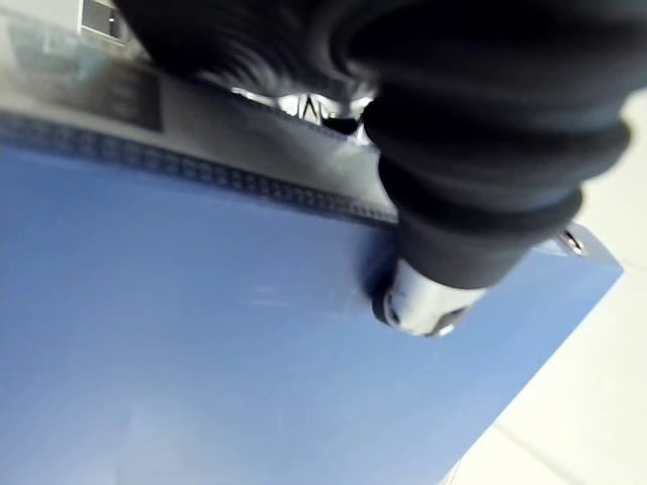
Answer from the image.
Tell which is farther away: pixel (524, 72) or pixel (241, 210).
In terms of distance to the camera, between pixel (524, 72) and pixel (241, 210) the larger belongs to pixel (241, 210).

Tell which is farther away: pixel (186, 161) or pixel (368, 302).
In terms of distance to the camera, between pixel (186, 161) and pixel (368, 302) the larger belongs to pixel (368, 302).

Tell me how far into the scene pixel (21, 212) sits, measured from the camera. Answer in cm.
Pixel (21, 212) has a depth from the camera of 5.5 cm.

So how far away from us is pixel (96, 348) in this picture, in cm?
From the viewpoint of this photo, pixel (96, 348) is 7.5 cm away.

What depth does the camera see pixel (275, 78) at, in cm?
The range from the camera to pixel (275, 78) is 7.0 cm.

